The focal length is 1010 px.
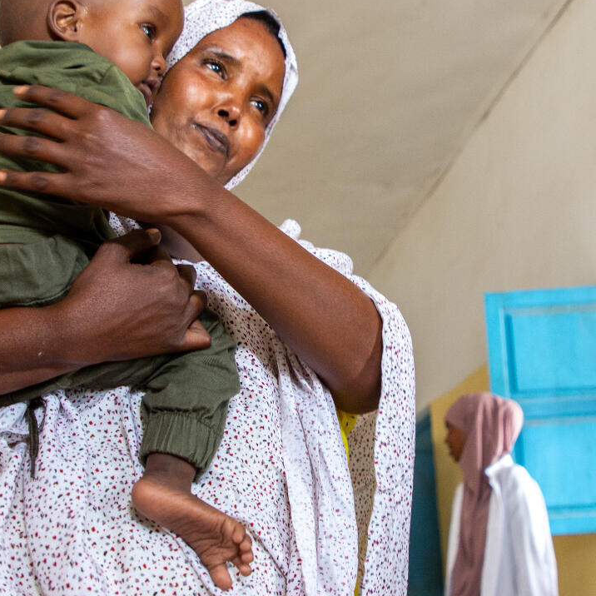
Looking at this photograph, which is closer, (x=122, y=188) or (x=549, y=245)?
(x=122, y=188)

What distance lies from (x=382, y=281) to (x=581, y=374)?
4485mm

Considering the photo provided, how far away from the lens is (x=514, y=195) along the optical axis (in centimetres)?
624

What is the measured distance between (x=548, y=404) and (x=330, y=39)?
258 centimetres

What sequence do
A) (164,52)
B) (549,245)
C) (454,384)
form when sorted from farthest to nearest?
(454,384), (549,245), (164,52)

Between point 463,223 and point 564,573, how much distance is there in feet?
8.94

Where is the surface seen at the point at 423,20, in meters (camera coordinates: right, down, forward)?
(0.74, -1.64, 5.84)

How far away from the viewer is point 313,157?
24.2ft

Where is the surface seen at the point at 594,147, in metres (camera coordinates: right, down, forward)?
(1.54, -0.78, 5.14)

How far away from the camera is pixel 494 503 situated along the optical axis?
183 inches

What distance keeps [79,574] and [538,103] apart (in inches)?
218

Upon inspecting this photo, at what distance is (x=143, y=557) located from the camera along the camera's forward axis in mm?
882

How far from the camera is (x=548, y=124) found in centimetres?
578

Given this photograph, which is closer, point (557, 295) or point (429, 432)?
point (557, 295)

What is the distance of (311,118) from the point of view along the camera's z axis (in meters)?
6.87

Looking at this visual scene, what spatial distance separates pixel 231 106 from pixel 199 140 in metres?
0.07

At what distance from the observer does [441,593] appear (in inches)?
288

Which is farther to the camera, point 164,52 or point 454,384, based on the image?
point 454,384

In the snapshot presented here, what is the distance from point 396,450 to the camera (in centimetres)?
107

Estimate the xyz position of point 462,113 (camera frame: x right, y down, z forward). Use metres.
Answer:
(1.14, -1.28, 6.86)

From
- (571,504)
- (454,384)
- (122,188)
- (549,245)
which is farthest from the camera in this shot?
(454,384)

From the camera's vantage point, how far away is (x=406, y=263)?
8588mm

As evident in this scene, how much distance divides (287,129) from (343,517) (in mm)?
6078
